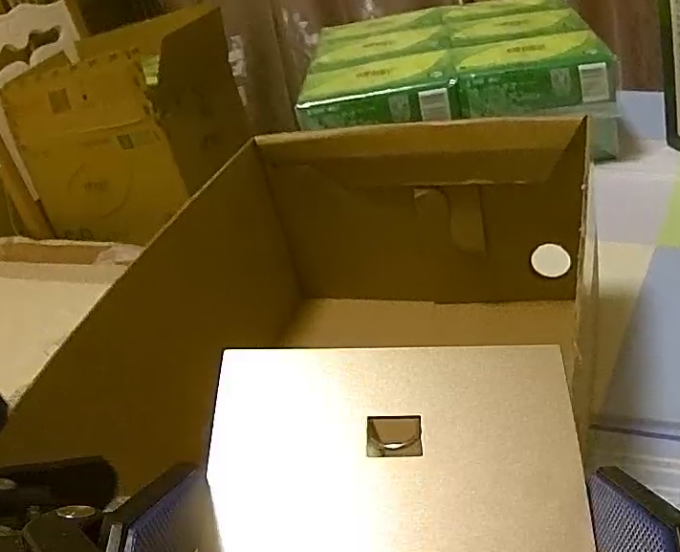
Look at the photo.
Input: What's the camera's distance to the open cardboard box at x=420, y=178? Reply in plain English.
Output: Looking through the camera, the open cardboard box at x=420, y=178 is about 421 mm away.
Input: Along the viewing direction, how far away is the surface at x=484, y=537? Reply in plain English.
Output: The z-distance from the camera to the surface at x=484, y=537 is 126 mm.
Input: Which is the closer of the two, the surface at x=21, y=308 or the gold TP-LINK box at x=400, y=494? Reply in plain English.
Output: Looking at the surface at x=21, y=308 and the gold TP-LINK box at x=400, y=494, the camera sits closer to the gold TP-LINK box at x=400, y=494.
